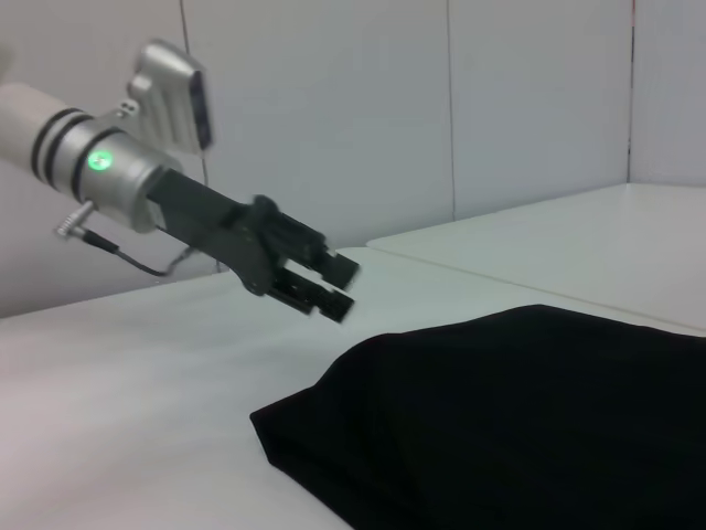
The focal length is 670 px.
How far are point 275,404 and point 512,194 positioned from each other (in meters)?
0.767

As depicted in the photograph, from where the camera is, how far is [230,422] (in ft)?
1.436

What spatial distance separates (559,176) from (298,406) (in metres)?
0.854

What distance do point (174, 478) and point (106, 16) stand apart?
1.848 feet

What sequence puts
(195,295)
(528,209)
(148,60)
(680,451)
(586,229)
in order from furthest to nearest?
(528,209), (586,229), (195,295), (148,60), (680,451)

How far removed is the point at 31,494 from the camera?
1.219 feet

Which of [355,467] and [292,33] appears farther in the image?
[292,33]

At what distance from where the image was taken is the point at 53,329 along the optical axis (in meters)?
0.658

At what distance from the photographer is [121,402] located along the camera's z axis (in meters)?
0.480

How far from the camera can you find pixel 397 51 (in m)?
0.938

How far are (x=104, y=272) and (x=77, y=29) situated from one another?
0.271 m

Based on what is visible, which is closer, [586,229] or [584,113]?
[586,229]

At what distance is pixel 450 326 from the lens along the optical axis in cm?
56.7

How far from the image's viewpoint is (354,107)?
0.923m

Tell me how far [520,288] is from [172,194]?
14.30 inches

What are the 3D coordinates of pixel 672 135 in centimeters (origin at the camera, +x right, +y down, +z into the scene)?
(53.0, -22.3, 114.5)

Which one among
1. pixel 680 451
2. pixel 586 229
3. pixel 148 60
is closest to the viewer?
pixel 680 451

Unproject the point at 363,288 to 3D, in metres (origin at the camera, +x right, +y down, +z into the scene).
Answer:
(0.004, 0.024, 0.717)

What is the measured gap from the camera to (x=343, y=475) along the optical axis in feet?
1.171

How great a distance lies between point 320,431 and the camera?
1.318ft

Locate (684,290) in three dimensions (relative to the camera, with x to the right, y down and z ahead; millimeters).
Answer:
(298, 22, 620)

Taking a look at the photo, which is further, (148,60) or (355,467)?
(148,60)

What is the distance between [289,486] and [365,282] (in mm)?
396
